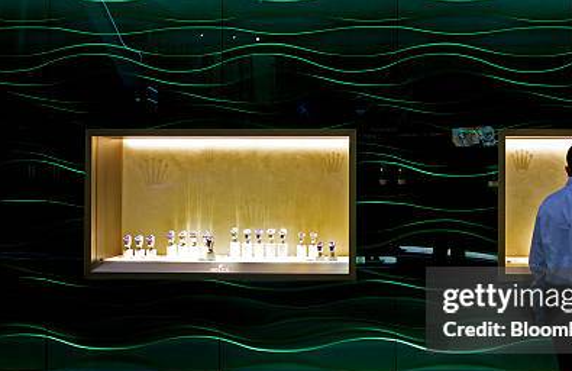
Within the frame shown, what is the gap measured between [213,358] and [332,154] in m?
1.26

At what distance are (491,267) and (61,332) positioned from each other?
228 centimetres

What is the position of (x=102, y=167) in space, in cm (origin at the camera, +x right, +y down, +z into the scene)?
(-98, -10, 493)

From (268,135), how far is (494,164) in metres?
1.17

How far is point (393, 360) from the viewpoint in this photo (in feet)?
15.3

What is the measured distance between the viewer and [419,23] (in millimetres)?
4709

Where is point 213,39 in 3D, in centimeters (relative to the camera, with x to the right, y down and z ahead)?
(-38, -76, 483)

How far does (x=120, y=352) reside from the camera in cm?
484

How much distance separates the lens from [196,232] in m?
5.03

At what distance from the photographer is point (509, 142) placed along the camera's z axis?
15.9ft

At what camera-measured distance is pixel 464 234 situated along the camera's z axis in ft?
15.2

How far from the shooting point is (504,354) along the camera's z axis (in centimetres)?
462

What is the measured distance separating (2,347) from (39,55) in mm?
1554

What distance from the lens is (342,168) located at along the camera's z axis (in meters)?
4.94

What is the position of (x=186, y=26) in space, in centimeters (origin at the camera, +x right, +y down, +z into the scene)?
(-52, -83, 486)

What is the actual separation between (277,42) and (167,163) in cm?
92

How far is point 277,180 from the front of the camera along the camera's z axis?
195 inches

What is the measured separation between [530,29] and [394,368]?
189 cm
